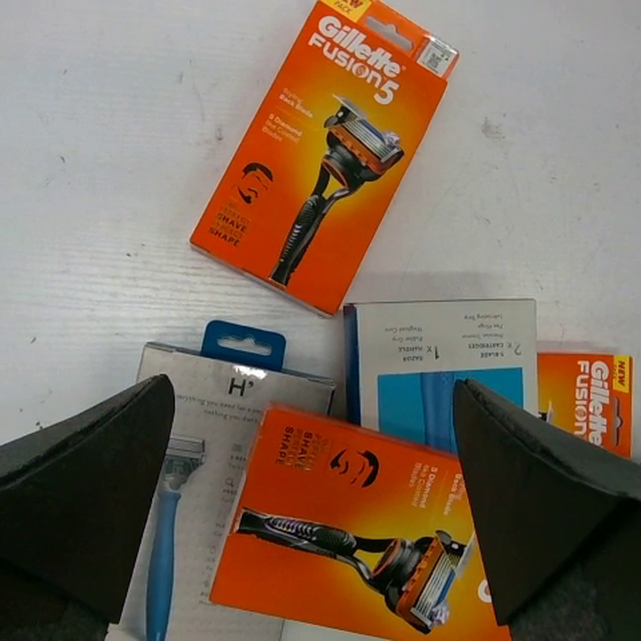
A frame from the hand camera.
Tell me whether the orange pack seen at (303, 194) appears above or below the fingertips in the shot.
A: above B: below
A
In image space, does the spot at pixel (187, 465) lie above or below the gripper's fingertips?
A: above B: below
B
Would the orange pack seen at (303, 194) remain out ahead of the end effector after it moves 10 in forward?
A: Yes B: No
B
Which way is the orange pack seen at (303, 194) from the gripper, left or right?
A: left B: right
A
